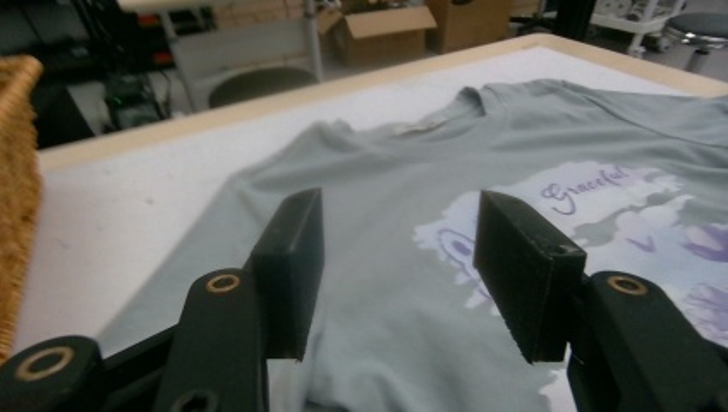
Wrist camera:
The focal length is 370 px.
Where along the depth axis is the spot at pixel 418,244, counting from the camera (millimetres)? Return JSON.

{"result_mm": 235}

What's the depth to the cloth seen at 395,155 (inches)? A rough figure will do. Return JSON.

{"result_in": 12}

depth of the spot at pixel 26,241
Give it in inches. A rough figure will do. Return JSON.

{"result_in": 9}

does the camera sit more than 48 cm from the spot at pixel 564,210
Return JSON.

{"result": false}

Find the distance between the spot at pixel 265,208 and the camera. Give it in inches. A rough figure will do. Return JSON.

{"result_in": 11}

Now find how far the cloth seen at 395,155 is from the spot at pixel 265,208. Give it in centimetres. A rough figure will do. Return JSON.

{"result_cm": 12}

